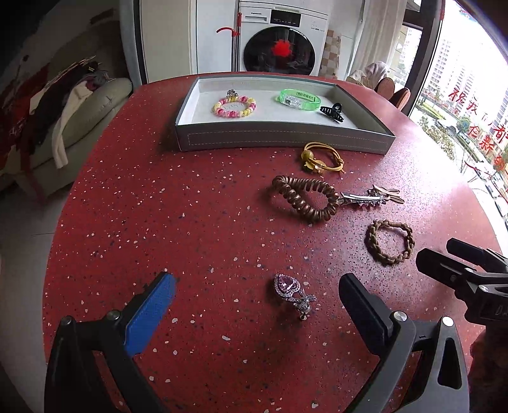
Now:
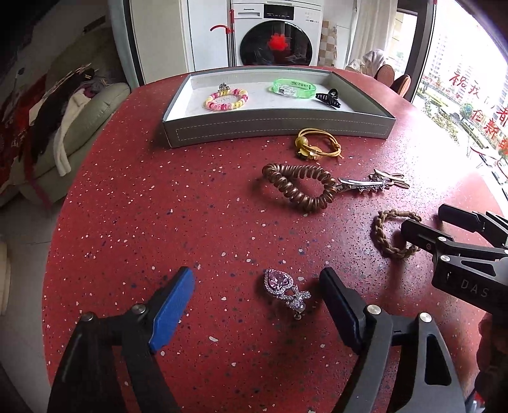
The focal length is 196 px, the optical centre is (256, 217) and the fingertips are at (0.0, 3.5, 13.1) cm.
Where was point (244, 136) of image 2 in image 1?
[252, 145]
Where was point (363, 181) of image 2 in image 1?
[362, 196]
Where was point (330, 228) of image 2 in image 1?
[332, 238]
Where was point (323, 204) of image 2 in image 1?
[327, 216]
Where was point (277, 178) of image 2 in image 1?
[286, 190]
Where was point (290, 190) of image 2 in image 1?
[298, 202]
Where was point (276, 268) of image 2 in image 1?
[284, 273]
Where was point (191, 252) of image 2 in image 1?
[205, 256]
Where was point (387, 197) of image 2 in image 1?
[383, 211]
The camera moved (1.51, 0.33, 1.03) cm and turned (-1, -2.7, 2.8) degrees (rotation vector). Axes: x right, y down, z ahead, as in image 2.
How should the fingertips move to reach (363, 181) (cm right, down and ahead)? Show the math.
Match in image 1: (362, 196)
Lens distortion: too large to triangulate
Depth ~ 15.9 cm
Right of the camera ~ 9.9 cm
Down from the camera ~ -3.3 cm
From the fingertips = (right, down, depth) - fingertips = (9.9, -3.3, 15.9) - (0.0, 3.5, 13.1) = (9.9, -6.8, 2.8) cm
Between the fingers? no
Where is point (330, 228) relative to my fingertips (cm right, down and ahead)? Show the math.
Match in image 1: (332, 238)
Lens distortion: small
With the camera's turn undone = (332, 238) rotated by (1, 2.7, -2.8) degrees = (344, 231)
Disparity in x = 344 - 330 = 14 px
Pixels from centre = 344 - 256 = 88 px
Depth = (focal length * move right - pixels from centre * move ahead) / disparity = (196 * 1.51 - 88 * 1.03) / 14 = (295.96 - 90.64) / 14 = 205.32 / 14 = 14.7 cm
Right of the camera ~ 5.8 cm
Down from the camera ~ 0.9 cm
From the fingertips = (right, down, depth) - fingertips = (5.8, 0.9, 14.7) - (0.0, 3.5, 13.1) = (5.8, -2.6, 1.6) cm
Between the fingers? no
